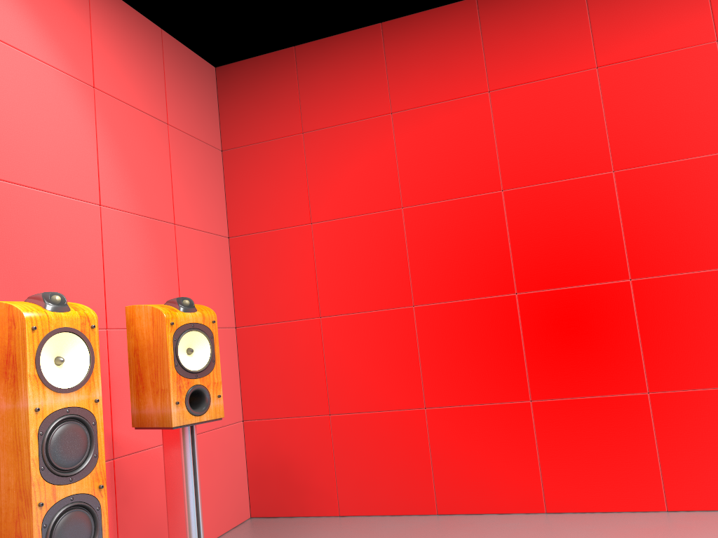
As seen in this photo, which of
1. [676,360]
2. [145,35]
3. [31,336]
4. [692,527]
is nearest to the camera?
[31,336]

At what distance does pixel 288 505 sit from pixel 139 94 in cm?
215

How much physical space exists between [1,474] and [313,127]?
232 centimetres

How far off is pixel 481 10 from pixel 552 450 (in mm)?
2149

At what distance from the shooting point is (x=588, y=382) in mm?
2793

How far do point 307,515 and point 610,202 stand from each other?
212 centimetres

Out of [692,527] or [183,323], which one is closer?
[183,323]

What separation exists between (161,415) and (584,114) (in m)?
2.25

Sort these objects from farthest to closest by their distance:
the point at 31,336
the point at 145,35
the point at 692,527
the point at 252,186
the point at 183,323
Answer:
the point at 252,186 → the point at 145,35 → the point at 692,527 → the point at 183,323 → the point at 31,336

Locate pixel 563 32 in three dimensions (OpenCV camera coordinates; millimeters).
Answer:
(972, -1126, 2958)

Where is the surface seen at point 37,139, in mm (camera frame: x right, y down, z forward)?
(-1159, -469, 2241)

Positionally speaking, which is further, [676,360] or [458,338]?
[458,338]

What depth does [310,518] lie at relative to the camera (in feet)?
10.3

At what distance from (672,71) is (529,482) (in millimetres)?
1963

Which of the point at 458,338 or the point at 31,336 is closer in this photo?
the point at 31,336

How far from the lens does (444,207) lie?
3069 millimetres

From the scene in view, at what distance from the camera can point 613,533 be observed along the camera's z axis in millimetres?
2452

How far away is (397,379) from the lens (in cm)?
307

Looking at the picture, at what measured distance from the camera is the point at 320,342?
3.22 meters

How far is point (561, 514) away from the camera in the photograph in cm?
277

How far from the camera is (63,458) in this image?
4.89ft

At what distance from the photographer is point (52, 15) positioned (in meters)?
2.40

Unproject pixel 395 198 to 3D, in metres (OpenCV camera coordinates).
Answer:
(0.19, -0.36, 3.16)
